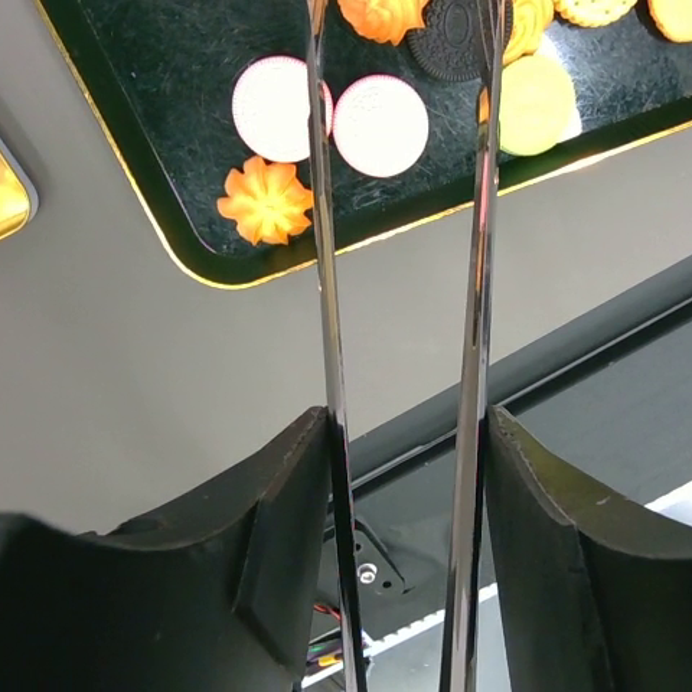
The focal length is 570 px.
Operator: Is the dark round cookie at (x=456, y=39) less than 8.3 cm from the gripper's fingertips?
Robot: no
